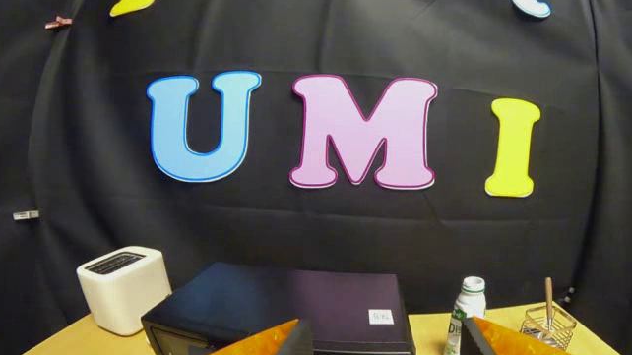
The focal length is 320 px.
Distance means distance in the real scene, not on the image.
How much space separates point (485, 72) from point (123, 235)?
115.6 centimetres

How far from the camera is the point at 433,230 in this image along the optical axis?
780mm

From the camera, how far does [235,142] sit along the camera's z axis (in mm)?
797

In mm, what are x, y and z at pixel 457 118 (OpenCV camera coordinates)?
(360, -181, 767)

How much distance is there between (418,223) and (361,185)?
18.6 cm

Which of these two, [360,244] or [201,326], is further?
[360,244]

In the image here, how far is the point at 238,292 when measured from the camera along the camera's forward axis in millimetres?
424

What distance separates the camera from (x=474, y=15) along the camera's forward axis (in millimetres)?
753

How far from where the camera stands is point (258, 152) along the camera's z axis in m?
0.796

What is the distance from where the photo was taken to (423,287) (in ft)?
2.579

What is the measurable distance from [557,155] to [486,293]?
522 millimetres

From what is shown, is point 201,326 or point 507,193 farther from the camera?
point 507,193

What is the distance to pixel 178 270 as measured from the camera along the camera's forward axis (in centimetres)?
81.7

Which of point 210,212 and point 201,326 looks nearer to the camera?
point 201,326

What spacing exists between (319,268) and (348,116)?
44.6 centimetres

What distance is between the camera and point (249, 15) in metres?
0.785

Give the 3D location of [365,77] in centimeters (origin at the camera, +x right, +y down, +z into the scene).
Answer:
(11.6, -29.2, 77.5)

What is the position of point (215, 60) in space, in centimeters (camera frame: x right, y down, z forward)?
(-28.7, -35.5, 79.3)

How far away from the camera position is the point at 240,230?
806 mm

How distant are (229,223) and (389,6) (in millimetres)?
791

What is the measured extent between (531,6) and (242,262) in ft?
4.122
